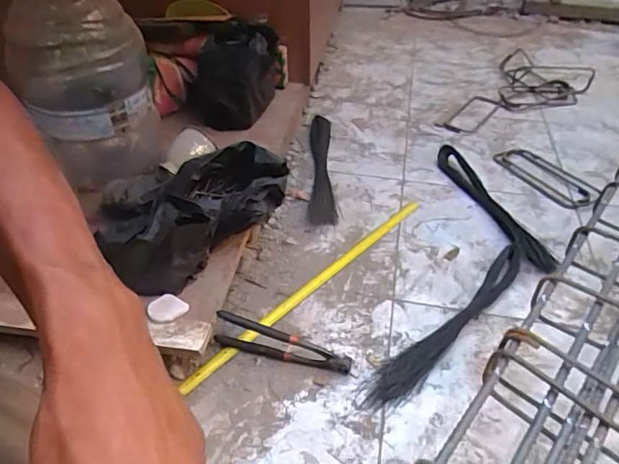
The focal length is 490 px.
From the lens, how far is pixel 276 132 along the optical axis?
4.117 ft

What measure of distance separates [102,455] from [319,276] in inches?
29.48

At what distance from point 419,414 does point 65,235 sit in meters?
0.619

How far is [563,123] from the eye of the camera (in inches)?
58.70

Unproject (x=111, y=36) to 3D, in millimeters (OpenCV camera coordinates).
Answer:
(-350, -346, 871)

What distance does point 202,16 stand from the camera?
1317 mm

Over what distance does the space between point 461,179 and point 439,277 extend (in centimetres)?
37.4

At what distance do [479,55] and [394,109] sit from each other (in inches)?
27.07

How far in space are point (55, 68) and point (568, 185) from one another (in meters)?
1.156

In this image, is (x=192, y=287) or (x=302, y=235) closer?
(x=192, y=287)

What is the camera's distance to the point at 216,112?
1184 mm

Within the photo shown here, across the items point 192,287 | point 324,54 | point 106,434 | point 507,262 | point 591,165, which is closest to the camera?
point 106,434

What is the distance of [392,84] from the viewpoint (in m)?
1.644

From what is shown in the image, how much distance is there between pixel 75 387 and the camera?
0.235 meters

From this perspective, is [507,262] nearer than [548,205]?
Yes

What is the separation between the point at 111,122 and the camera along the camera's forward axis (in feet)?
2.968

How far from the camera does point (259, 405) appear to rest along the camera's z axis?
0.755 meters

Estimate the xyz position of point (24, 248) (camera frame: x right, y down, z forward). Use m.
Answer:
(-0.153, 0.009, 0.265)

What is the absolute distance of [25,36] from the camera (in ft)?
2.710

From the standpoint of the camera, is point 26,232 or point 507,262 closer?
point 26,232

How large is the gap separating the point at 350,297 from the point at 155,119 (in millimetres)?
566

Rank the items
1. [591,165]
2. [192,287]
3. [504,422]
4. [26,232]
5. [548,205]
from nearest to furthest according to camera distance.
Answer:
[26,232] < [504,422] < [192,287] < [548,205] < [591,165]

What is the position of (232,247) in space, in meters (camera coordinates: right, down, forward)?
(-0.142, 0.028, 0.904)
